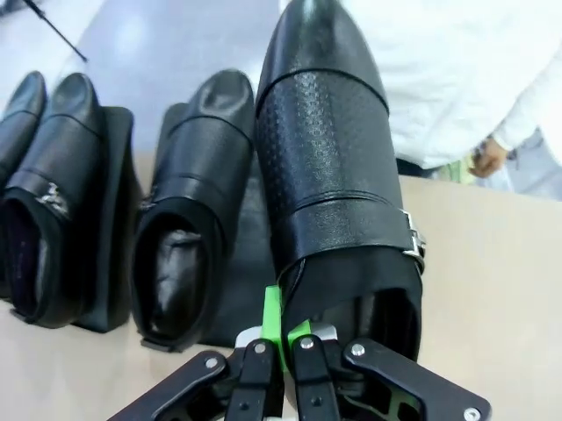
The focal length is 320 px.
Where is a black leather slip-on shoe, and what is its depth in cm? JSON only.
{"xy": [188, 217], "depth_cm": 21.9}
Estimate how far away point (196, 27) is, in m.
1.639
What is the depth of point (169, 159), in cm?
25.6
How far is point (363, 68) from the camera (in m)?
0.144
